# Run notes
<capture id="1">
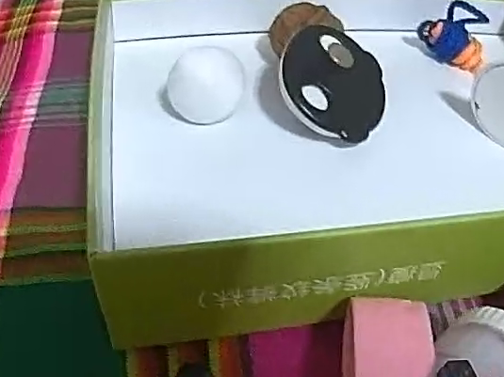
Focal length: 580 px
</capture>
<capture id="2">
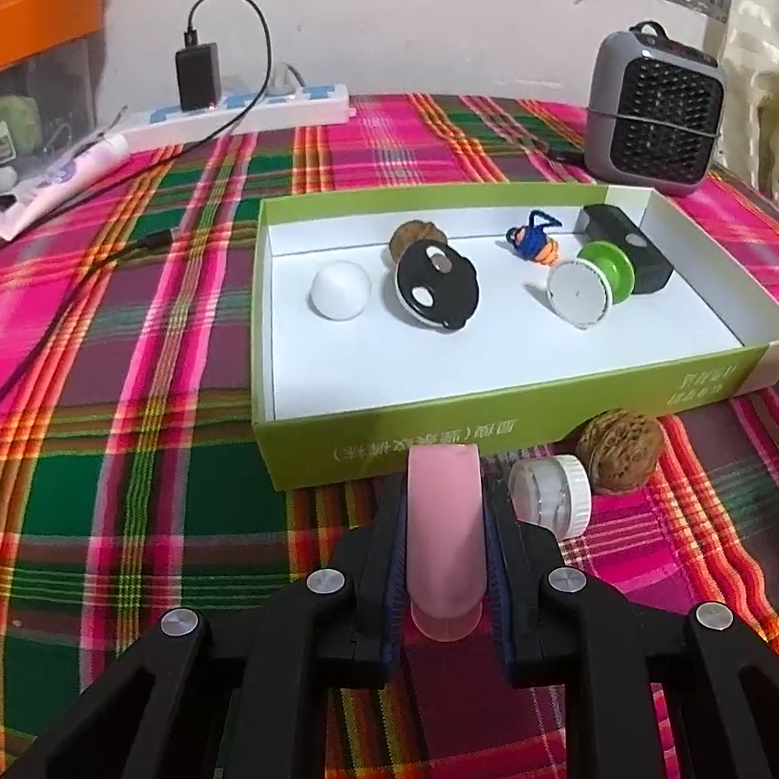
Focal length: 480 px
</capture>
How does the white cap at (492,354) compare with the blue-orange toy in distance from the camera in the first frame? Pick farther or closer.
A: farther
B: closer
B
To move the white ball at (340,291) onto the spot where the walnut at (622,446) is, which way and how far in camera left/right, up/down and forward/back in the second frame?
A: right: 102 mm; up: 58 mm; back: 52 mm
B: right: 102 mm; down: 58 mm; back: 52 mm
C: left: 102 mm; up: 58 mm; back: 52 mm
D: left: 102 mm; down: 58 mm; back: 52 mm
B
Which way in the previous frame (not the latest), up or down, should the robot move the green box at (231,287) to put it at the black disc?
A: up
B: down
A
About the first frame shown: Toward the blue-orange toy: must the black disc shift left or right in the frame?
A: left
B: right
B
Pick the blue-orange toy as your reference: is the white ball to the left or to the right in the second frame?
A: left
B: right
A
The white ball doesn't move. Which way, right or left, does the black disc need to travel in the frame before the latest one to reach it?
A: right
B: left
B
